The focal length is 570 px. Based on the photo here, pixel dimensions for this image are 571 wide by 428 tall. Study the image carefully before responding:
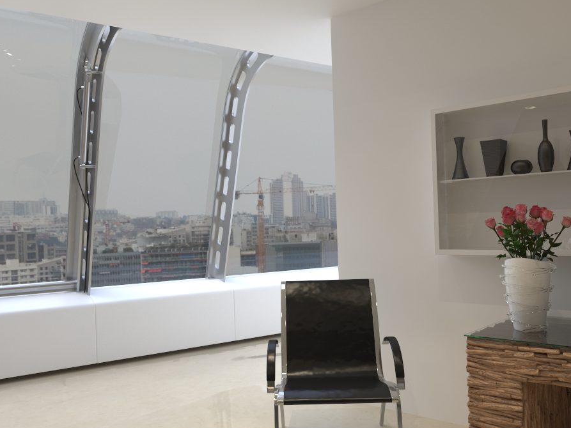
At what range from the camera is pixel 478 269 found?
3.57m

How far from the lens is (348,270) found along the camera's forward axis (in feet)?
13.9

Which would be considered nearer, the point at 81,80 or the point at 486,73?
the point at 486,73

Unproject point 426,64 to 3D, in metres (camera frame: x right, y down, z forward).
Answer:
(0.94, -1.00, 3.81)

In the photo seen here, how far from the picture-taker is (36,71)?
17.0 feet

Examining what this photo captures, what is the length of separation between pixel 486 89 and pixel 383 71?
2.57ft

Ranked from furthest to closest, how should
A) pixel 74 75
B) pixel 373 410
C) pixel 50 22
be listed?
pixel 74 75
pixel 50 22
pixel 373 410

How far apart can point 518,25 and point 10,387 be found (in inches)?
191

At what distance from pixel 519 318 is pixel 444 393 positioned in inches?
43.2

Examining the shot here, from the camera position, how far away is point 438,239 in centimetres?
357

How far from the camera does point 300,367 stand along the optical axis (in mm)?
3510

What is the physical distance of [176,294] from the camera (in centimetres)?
600

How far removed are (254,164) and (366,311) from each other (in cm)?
345

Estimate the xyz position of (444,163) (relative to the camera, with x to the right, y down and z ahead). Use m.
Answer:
(0.99, -0.32, 3.54)

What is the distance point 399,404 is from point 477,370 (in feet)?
1.48

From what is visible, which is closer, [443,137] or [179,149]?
[443,137]

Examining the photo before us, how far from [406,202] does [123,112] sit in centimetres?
321

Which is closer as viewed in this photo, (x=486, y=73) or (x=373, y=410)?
(x=486, y=73)

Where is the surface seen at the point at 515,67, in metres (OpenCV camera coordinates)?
(1.38, -0.88, 3.42)

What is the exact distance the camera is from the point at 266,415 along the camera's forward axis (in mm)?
3960

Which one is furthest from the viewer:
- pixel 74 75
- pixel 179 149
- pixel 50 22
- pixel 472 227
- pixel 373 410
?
pixel 179 149

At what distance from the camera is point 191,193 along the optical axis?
20.9 ft

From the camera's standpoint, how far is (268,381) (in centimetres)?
308
